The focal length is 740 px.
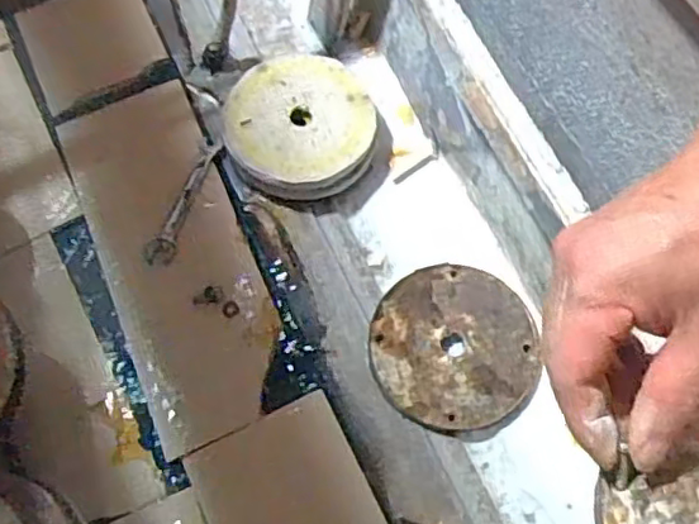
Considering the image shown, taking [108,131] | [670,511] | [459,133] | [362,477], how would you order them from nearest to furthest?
[670,511] → [362,477] → [459,133] → [108,131]

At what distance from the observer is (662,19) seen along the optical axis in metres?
0.448

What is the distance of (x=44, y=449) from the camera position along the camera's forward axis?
0.519 metres

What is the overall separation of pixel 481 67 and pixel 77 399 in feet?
1.205

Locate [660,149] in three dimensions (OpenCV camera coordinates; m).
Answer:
(0.215, -0.077, 0.514)

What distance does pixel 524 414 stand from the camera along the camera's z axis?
536 millimetres

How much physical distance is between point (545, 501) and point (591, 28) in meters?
0.335

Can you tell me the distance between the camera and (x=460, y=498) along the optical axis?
511 mm

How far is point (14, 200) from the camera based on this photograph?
0.611 metres

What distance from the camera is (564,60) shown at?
1.924ft

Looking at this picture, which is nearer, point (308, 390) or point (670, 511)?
point (670, 511)

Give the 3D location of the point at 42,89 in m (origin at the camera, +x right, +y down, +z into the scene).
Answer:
(-0.263, -0.148, 0.638)

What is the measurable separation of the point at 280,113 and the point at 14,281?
247 mm

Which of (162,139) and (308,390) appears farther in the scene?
(162,139)

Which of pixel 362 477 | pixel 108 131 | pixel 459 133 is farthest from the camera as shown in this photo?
pixel 108 131

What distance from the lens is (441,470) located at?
52.0cm

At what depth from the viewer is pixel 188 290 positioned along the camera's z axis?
1.864ft

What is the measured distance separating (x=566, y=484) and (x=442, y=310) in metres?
0.149

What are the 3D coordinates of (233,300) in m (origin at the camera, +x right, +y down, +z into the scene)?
(-0.088, 0.029, 0.566)

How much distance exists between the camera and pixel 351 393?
21.35 inches

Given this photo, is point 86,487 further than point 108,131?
No

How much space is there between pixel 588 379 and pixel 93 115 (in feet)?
1.667

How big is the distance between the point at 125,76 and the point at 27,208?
14.5cm
